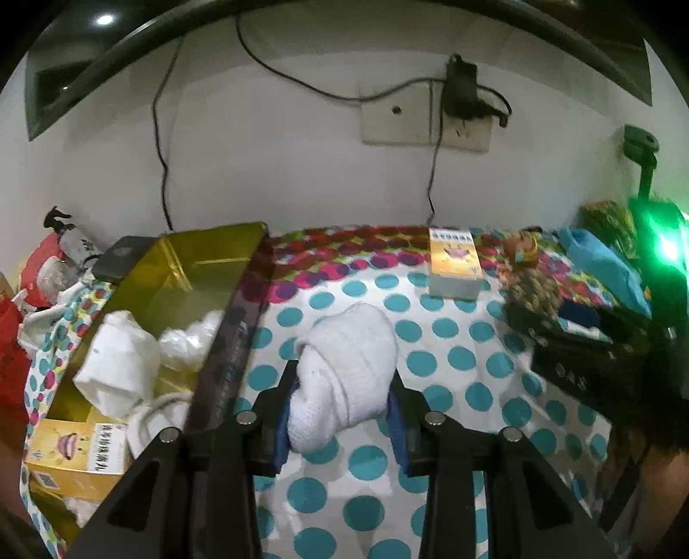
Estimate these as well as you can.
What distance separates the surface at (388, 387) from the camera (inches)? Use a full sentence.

Relative to the camera, the surface at (388, 387) sits at a depth of 3.8 inches.

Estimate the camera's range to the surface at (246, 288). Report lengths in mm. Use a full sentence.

In camera coordinates, the surface at (246, 288) has a depth of 204 millimetres.

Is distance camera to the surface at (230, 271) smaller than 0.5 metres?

Yes

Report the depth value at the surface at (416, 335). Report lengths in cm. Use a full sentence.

The camera sees the surface at (416, 335) at a depth of 21.3 centimetres.

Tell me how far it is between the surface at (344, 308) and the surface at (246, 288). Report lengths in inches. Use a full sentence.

The estimated distance from the surface at (246, 288) to the surface at (344, 308) is 3.5 inches.

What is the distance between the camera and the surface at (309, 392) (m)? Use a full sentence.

From the viewpoint of this photo, the surface at (309, 392) is 0.089 metres away.

